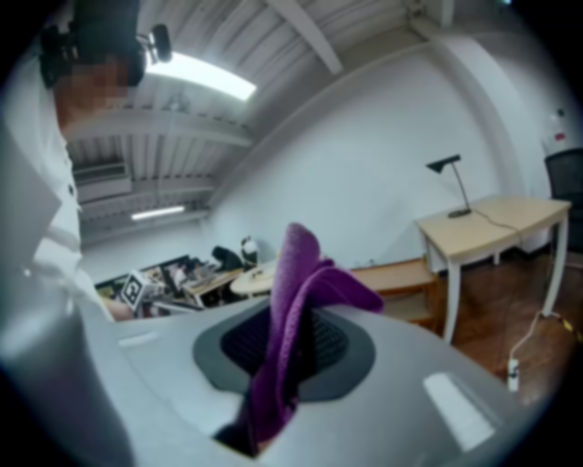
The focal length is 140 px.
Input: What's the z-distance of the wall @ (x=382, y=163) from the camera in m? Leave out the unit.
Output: 1.18
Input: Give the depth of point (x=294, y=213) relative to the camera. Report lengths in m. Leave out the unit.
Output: 2.02
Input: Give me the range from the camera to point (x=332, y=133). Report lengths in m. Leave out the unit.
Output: 1.40
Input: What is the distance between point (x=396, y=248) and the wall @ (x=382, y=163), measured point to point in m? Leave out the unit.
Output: 0.90
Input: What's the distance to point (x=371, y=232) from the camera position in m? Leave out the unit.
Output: 1.42
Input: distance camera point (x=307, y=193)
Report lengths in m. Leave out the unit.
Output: 1.81
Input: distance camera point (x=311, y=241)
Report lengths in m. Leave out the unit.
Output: 0.11
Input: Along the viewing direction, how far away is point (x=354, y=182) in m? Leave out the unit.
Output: 1.41
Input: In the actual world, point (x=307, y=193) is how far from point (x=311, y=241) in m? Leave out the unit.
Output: 1.79
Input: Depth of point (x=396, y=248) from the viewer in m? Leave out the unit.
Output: 1.26
